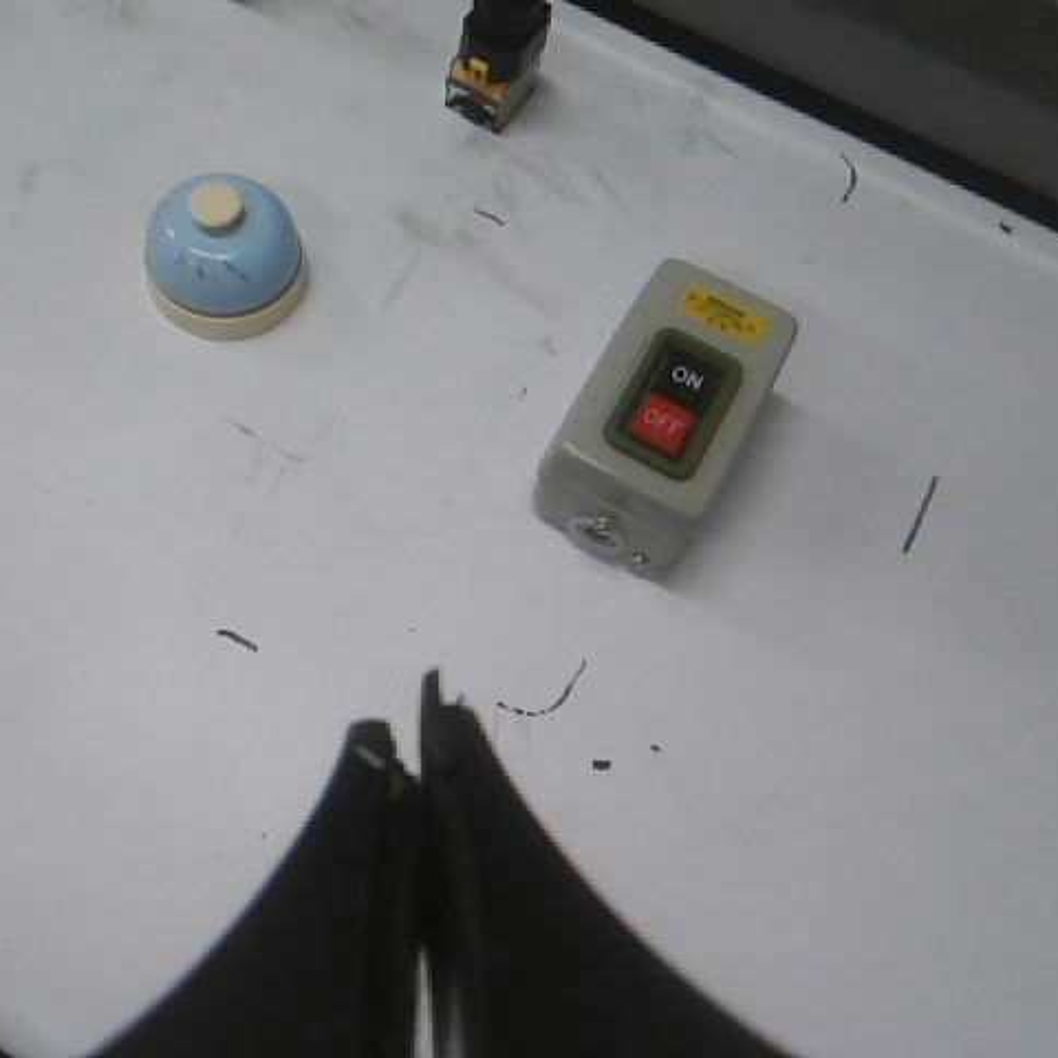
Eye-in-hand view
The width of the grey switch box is 5 cm.
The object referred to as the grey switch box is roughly 11 cm long.
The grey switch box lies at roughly 36 cm from the camera.
